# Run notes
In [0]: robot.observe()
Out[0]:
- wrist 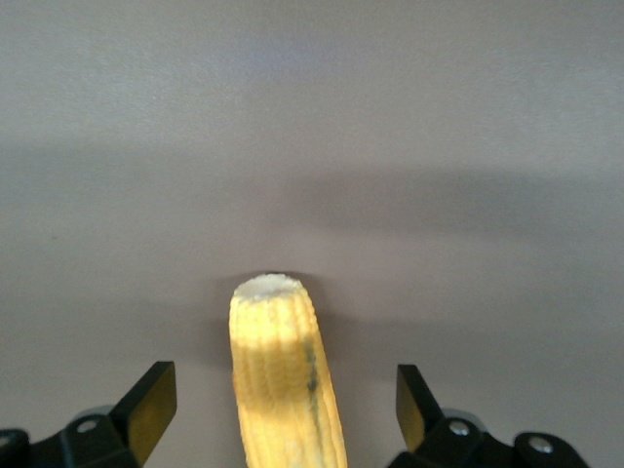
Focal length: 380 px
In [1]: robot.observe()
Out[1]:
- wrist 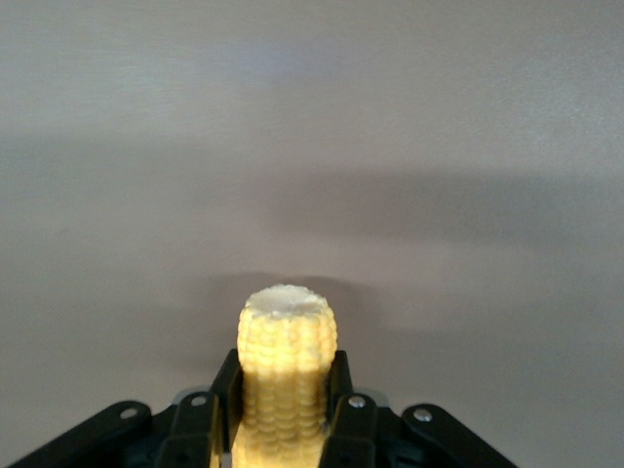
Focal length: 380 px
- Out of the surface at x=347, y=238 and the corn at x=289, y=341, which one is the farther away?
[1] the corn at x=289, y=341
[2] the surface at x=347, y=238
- 2
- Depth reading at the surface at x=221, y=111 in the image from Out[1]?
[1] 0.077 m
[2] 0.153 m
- 2
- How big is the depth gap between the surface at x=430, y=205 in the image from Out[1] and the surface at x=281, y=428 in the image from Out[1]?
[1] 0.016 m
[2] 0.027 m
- 2
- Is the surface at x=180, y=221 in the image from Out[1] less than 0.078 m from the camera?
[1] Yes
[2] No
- 2
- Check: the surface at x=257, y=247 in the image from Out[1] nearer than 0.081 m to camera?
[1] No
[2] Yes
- 1
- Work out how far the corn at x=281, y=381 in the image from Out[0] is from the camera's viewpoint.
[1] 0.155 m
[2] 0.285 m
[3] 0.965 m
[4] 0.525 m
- 1
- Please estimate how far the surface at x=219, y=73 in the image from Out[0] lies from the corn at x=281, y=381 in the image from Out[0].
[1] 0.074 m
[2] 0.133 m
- 2
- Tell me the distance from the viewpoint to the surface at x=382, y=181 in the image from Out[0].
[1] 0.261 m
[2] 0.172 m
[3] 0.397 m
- 2
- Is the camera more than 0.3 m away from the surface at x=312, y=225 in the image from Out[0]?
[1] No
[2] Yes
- 1
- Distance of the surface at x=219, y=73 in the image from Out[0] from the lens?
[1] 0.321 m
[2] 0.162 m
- 2
